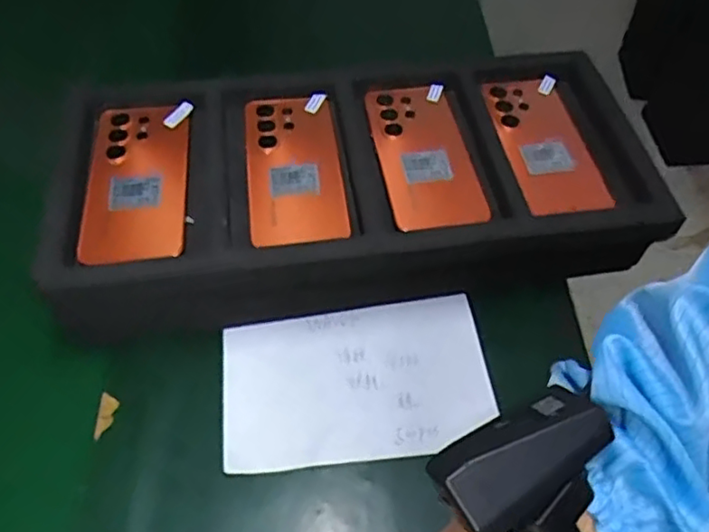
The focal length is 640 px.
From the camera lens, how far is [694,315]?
10.27 inches

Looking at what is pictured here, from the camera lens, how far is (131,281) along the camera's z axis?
0.461 meters

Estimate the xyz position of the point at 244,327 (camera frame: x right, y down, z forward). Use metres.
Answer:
(-0.090, 0.050, 0.526)

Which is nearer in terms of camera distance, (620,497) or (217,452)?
(620,497)

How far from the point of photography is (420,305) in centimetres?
55.1

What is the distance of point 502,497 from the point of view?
239 millimetres

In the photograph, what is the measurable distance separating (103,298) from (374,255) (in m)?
0.201

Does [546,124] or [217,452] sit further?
[546,124]

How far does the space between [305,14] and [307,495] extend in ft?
2.983

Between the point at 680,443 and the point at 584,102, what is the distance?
1.383ft

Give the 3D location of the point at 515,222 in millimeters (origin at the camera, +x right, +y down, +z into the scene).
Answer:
(122, -33, 484)

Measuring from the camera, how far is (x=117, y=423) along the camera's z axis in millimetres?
480

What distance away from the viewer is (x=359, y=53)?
1131mm

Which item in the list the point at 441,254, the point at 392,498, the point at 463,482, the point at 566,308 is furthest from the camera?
the point at 566,308

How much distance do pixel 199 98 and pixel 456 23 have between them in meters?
0.515

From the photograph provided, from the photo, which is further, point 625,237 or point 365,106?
point 365,106

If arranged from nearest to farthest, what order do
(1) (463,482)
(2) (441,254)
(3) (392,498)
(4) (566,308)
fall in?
1. (1) (463,482)
2. (3) (392,498)
3. (2) (441,254)
4. (4) (566,308)

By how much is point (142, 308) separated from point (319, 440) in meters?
0.166

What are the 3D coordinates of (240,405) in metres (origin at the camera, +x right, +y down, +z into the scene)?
(-0.087, 0.106, 0.487)

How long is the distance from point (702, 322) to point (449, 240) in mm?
231

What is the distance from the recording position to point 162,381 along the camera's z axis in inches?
19.68

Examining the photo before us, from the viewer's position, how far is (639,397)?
25.3 cm

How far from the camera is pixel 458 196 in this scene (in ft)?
1.699
